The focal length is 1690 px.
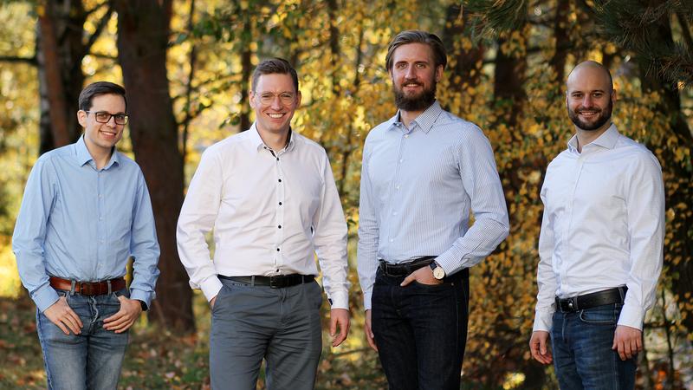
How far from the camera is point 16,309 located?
2102 cm

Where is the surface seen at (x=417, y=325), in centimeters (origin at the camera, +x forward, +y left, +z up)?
(809, -34, -62)

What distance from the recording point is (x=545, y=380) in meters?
14.7

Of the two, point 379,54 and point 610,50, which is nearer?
point 610,50

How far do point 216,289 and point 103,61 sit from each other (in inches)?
1046

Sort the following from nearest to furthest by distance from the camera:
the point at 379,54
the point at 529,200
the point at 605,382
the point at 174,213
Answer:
the point at 605,382, the point at 529,200, the point at 379,54, the point at 174,213

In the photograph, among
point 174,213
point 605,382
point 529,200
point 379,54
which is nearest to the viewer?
point 605,382

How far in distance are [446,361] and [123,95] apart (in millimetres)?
2242

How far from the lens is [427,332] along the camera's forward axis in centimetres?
802

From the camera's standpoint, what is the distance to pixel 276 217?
8312 mm

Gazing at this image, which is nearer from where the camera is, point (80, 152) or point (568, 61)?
point (80, 152)

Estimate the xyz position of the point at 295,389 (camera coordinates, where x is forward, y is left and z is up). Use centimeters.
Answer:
(824, 25, -95)

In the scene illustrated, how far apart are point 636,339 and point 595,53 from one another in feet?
27.5

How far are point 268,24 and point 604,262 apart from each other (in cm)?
1117

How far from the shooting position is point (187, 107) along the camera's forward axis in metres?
16.3

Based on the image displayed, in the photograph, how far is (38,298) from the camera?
815cm

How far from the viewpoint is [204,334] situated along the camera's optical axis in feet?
79.7

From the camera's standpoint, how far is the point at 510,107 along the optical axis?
14.7 m

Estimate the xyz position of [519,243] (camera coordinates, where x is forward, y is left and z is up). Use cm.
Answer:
(1417, -145, -41)

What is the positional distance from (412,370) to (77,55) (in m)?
18.4

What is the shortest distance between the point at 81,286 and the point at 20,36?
24706 mm

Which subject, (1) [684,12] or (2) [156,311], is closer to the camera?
(1) [684,12]

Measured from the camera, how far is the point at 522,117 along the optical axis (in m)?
14.6
